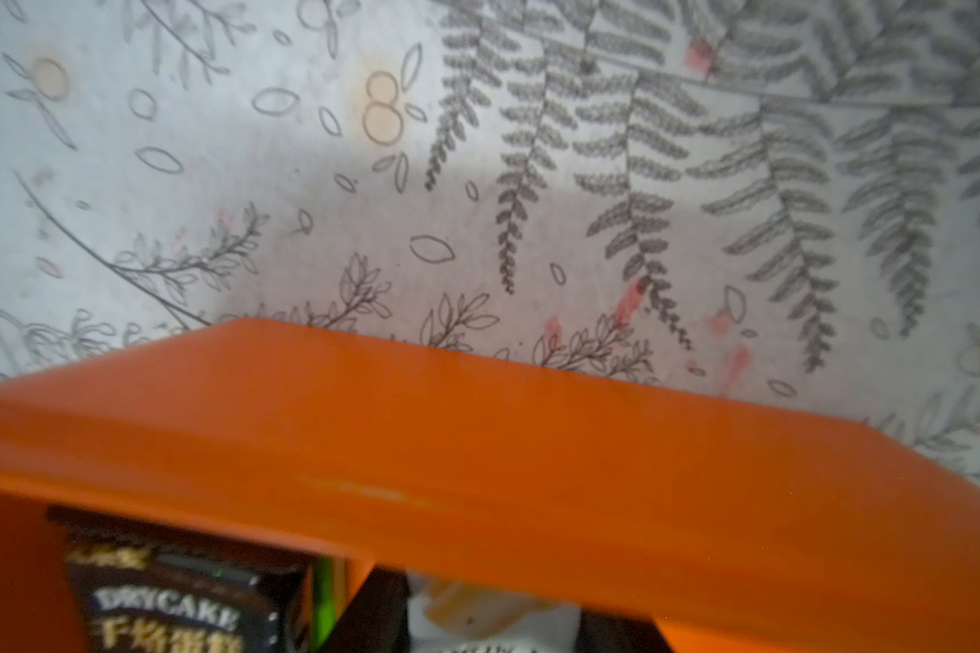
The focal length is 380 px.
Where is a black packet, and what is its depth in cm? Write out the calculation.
Location: (192, 603)
Edge pixels: (74, 591), (301, 600)
Size in pixels = sqrt((301 - 74)^2 + (600 - 591)^2) = 227 px
Real size: about 4.4 cm
Distance = focal length * real size / size in pixels = 380 * 4.4 / 227 = 7.4 cm
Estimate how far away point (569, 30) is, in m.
0.075
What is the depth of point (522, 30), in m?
0.076
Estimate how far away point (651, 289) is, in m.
0.085
